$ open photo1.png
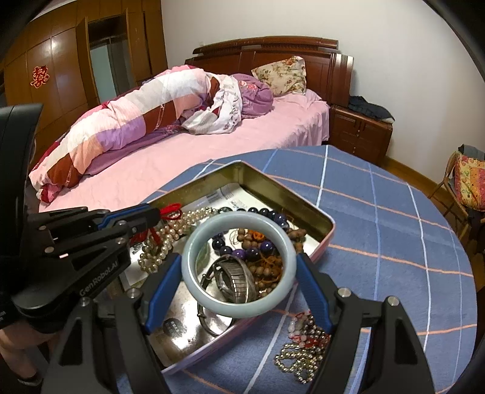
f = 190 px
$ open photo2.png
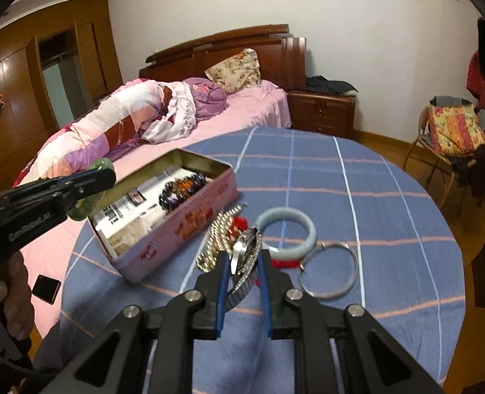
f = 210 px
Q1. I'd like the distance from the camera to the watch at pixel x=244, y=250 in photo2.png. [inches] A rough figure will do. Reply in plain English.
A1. I'd say 5 inches.

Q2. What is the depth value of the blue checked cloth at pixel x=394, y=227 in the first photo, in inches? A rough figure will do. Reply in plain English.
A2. Estimated at 7 inches.

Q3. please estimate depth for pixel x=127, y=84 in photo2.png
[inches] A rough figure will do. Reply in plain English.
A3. Its depth is about 33 inches.

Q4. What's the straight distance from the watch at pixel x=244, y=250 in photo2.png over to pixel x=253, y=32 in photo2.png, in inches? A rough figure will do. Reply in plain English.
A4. It's about 77 inches.

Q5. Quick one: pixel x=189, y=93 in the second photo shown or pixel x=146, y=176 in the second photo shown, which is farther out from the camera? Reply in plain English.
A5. Farther: pixel x=189, y=93 in the second photo shown

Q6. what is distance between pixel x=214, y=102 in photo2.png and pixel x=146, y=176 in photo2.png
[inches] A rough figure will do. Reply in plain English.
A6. Just about 37 inches.

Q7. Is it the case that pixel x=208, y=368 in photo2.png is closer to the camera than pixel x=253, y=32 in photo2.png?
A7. yes

